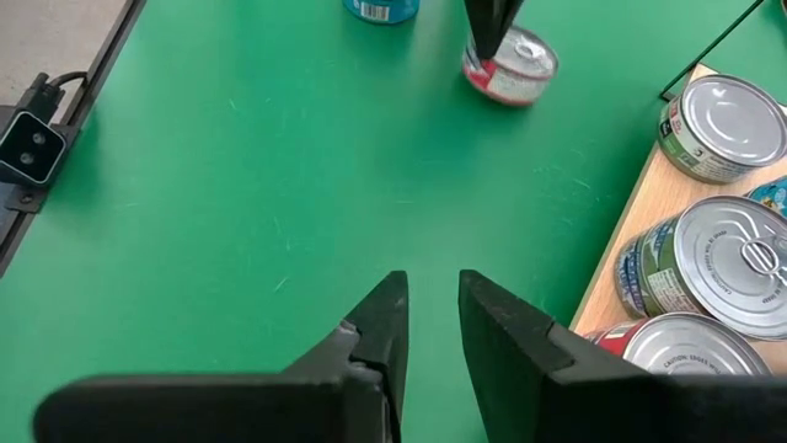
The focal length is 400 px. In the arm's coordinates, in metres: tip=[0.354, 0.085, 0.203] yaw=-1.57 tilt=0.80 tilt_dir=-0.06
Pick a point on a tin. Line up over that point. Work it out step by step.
Tin: pixel (722, 128)
Where the gripper would land: (387, 363)
Offset right in the image ≈ 0.250 m
Offset up in the image ≈ 0.164 m
Image right, in the arm's axes = (cos(yaw), sin(yaw)) = (cos(-1.57), sin(-1.57)) = (0.001, -1.000)
Image up, in the arm's axes = (-sin(yaw), cos(yaw)) = (1.000, 0.001)
Move = offset right × image right + offset up × image up = 0.250 × (0.001, -1.000) + 0.164 × (1.000, 0.001) = (0.164, -0.250) m
Goal = tip + move = (0.354, 0.085) + (0.164, -0.250) = (0.518, -0.165) m
Distance to move = √(0.164² + (-0.250)²) = 0.299 m
Already lined up (within 0.02 m)? 0.299 ≥ 0.02, so no
